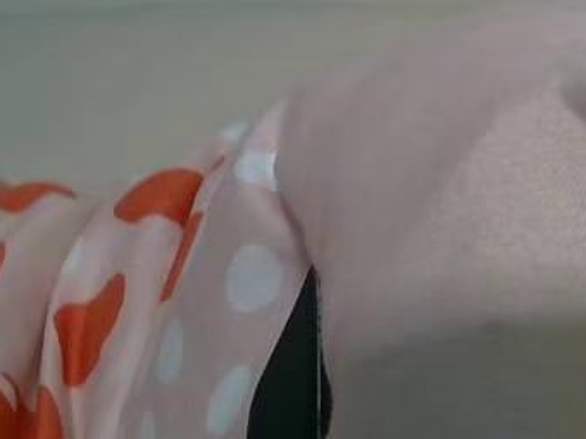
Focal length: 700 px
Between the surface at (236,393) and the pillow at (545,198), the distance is 5.1cm.
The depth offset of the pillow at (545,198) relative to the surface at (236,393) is -3.1cm.
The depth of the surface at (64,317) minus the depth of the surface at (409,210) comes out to 8.9cm.
